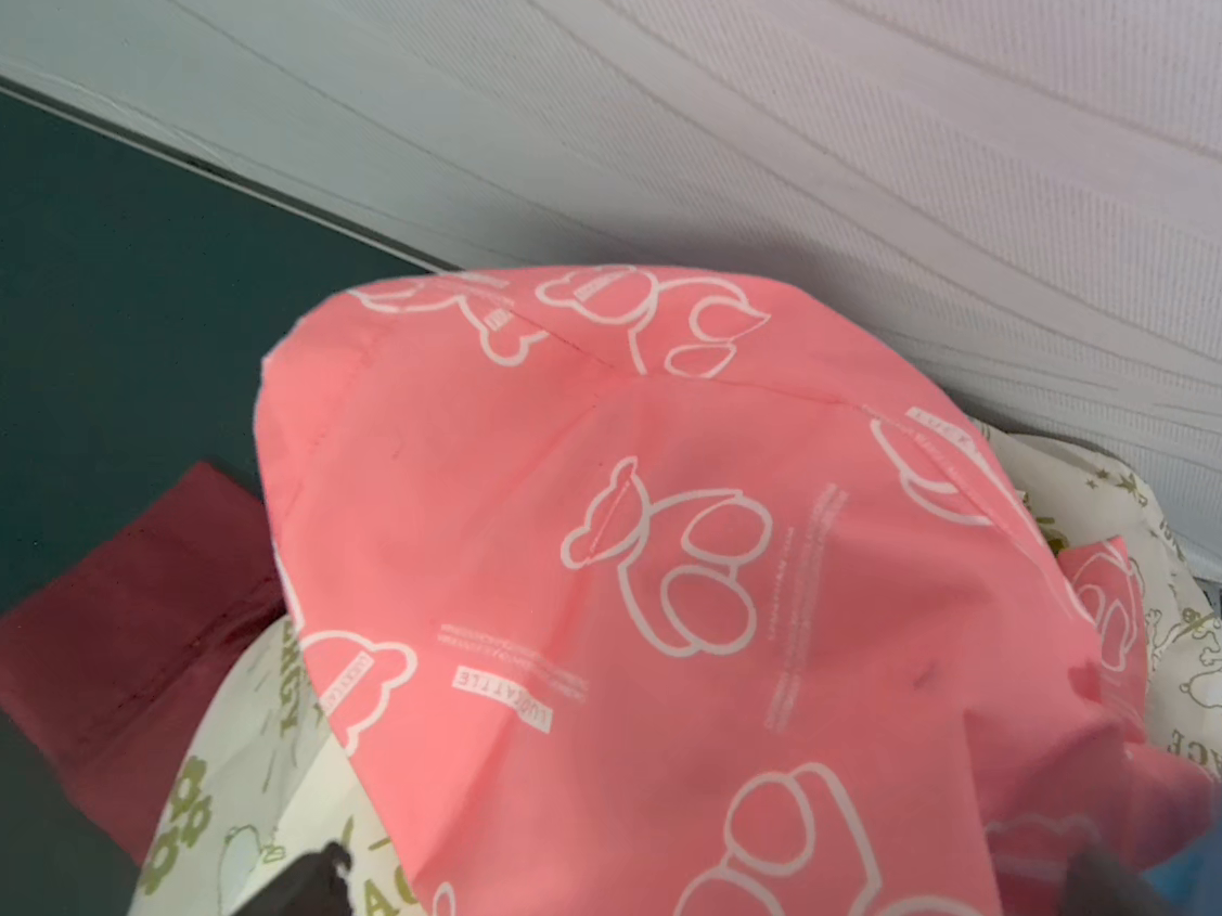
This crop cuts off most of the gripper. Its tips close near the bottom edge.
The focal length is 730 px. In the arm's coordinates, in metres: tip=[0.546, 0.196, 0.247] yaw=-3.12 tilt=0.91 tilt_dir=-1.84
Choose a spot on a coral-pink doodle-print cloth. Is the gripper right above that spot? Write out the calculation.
Coral-pink doodle-print cloth: at (700, 640)
Spot straight below the gripper: (580, 865)
Error right in the image ≈ 0.024 m
Error up in the image ≈ 0.040 m
Image right, in the arm's axes = (cos(yaw), sin(yaw)) = (cos(-3.12), sin(-3.12)) = (-1.000, -0.022)
Image up, in the arm's axes = (-sin(yaw), cos(yaw)) = (0.022, -1.000)
Move = error right × image right + error up × image up = 0.024 × (-1.000, -0.022) + 0.040 × (0.022, -1.000) = (-0.023, -0.041) m
Target = tip + move = (0.546, 0.196) + (-0.023, -0.041) = (0.523, 0.155) m
Length of the move = √((-0.023)² + (-0.041)²) = 0.047 m
Lined up (within 0.02 m)? 0.047 ≥ 0.02, so no
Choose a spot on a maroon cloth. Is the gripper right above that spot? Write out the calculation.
Maroon cloth: at (107, 657)
Spot straight below the gripper: (580, 865)
Error right in the image ≈ -0.137 m
Error up in the image ≈ 0.057 m
Image right, in the arm's axes = (cos(yaw), sin(yaw)) = (cos(-3.12), sin(-3.12)) = (-1.000, -0.022)
Image up, in the arm's axes = (-sin(yaw), cos(yaw)) = (0.022, -1.000)
Move = error right × image right + error up × image up = -0.137 × (-1.000, -0.022) + 0.057 × (0.022, -1.000) = (0.138, -0.054) m
Target = tip + move = (0.546, 0.196) + (0.138, -0.054) = (0.684, 0.142) m
Length of the move = √(0.138² + (-0.054)²) = 0.148 m
Lined up (within 0.02 m)? 0.148 ≥ 0.02, so no
